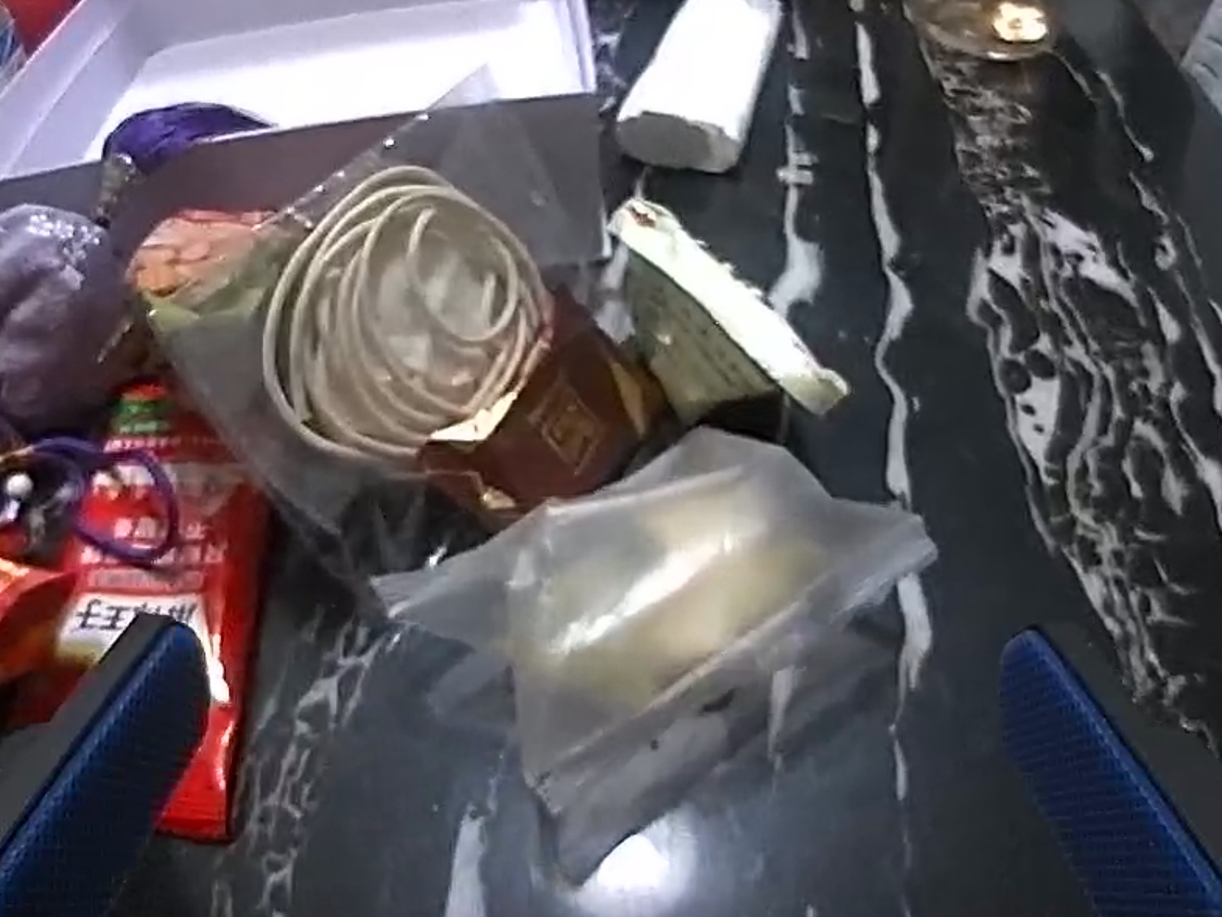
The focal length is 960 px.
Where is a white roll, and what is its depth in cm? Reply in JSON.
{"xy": [698, 67], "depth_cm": 34.8}
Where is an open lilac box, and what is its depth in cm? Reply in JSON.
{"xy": [310, 24], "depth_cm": 44.4}
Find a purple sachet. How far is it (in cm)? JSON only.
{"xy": [33, 313], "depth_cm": 22.7}
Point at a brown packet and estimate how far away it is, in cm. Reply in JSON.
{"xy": [562, 436], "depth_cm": 22.0}
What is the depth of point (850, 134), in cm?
34.8
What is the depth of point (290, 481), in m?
0.19
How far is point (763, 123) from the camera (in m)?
0.36
